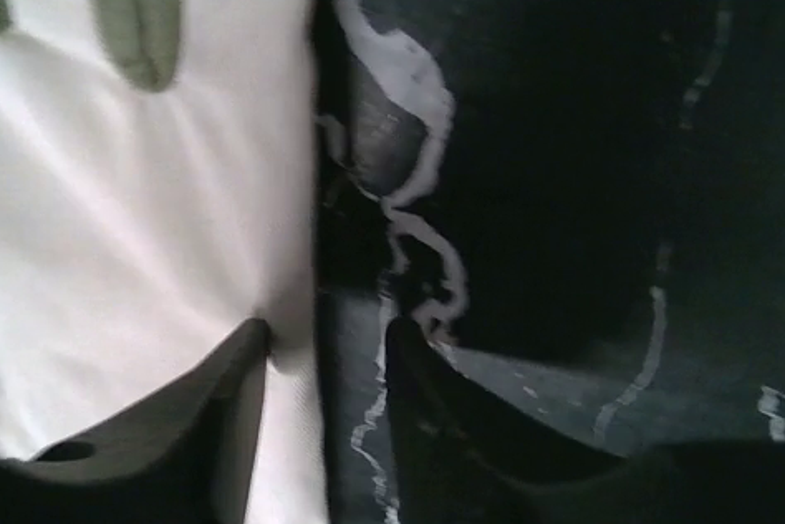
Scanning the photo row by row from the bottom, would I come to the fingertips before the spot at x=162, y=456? no
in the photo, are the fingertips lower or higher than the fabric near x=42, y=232 lower
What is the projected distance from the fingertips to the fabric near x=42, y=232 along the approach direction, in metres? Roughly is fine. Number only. 0.02
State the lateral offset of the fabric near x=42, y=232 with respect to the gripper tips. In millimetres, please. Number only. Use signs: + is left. 70
